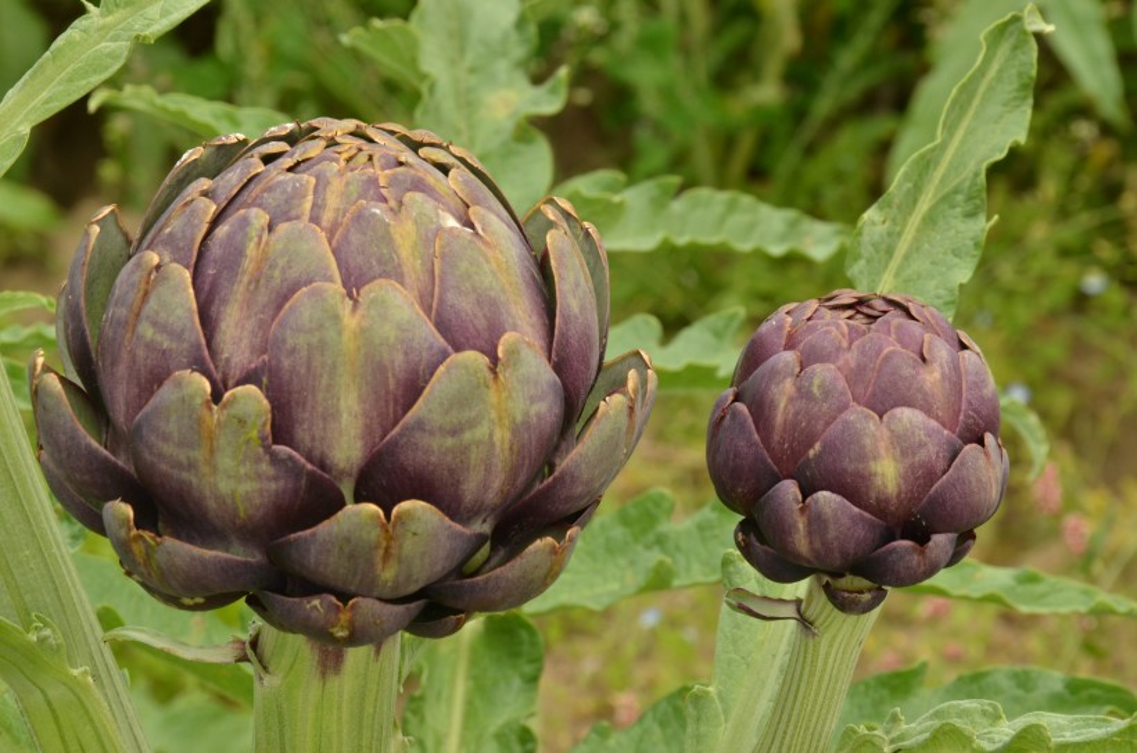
<question>What's the depth to point (14, 492)? (in centimeters)</question>
<answer>Approximately 36.7 cm.</answer>
<question>Which is nearer in depth, point (431, 364) or the broad green leaf at (951, 179)?</question>
<answer>It looks like point (431, 364) is nearer.</answer>
<question>Which is closest to the camera between point (901, 251) and point (404, 333)?</question>
<answer>Should be point (404, 333).</answer>
